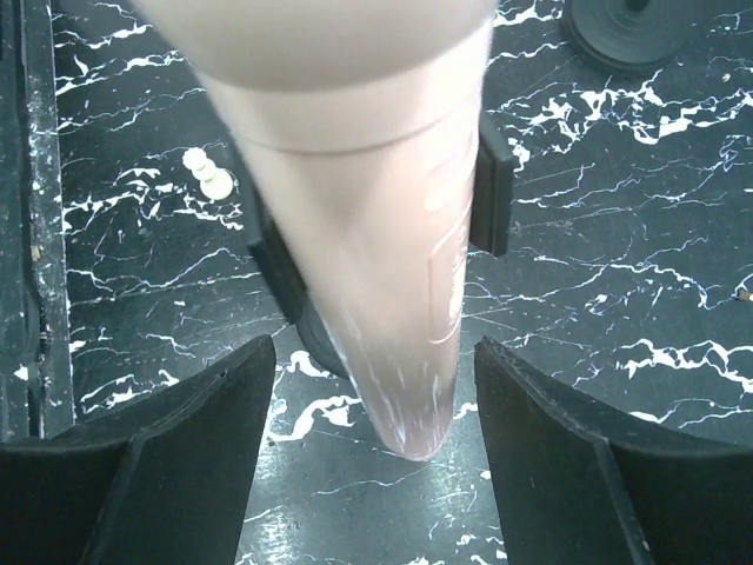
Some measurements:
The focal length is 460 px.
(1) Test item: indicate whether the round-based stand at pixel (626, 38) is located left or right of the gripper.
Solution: right
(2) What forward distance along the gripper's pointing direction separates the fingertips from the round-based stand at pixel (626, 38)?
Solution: 333 mm
